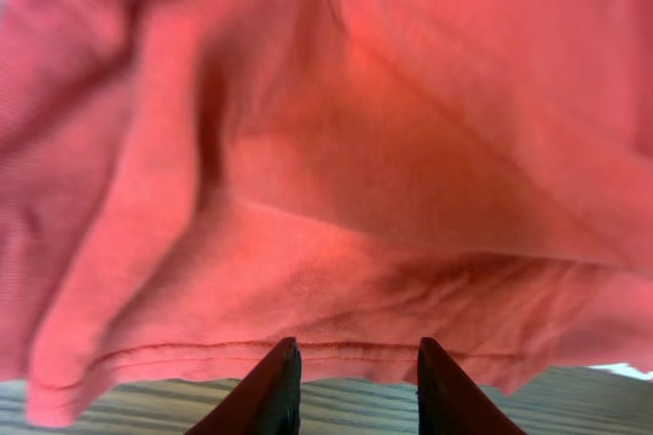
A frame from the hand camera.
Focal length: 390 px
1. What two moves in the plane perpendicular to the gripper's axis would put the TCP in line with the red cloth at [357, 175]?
left: 0.001 meters, up: 0.026 meters
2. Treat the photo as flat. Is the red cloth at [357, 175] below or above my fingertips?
above
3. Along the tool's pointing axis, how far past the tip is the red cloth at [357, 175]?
around 0.057 meters
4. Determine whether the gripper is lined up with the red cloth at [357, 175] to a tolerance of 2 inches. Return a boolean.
true
